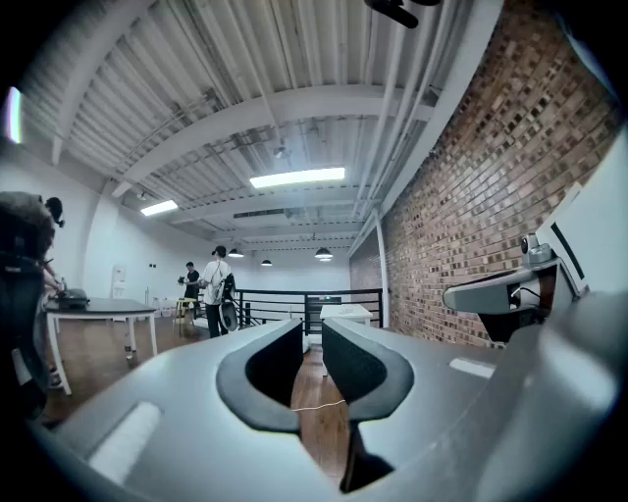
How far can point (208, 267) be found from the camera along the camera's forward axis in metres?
1.933

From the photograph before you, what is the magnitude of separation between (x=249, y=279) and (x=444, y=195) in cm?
517.0

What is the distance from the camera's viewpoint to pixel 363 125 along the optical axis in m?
1.503

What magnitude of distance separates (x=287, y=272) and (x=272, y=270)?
0.498 meters

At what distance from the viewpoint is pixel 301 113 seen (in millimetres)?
1076

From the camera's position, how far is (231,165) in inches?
81.35

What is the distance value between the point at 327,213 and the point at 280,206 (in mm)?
1205

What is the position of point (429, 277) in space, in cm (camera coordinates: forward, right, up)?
(140.7, 130.3, -33.8)

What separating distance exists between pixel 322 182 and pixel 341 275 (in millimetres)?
2882

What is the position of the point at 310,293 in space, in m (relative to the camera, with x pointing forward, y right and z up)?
(2.774, -0.058, -0.879)

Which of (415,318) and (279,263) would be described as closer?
(415,318)

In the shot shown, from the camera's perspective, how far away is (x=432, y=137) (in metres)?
1.038

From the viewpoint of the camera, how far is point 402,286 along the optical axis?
6.745ft

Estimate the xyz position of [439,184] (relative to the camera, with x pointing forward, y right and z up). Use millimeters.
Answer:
(1126, 1224, 619)

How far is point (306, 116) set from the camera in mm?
1102

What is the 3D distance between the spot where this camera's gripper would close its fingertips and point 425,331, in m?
2.064

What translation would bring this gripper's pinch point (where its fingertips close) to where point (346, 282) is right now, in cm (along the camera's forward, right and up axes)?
(438.3, 103.1, -103.5)

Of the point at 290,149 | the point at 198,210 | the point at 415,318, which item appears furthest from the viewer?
the point at 198,210

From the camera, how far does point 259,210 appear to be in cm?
303.2

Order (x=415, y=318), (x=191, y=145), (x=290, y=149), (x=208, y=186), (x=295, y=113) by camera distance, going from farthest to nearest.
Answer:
1. (x=208, y=186)
2. (x=290, y=149)
3. (x=415, y=318)
4. (x=191, y=145)
5. (x=295, y=113)

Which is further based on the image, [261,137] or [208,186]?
[208,186]

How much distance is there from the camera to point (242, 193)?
293.1 cm

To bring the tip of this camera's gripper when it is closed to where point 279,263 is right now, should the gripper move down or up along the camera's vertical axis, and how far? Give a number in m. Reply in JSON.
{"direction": "down", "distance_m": 0.441}

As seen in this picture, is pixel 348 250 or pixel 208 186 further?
pixel 348 250

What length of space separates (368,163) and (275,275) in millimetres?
4043

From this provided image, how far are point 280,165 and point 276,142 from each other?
464 mm

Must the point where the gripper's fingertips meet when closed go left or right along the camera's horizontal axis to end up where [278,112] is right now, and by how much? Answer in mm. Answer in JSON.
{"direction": "left", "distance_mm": 334}
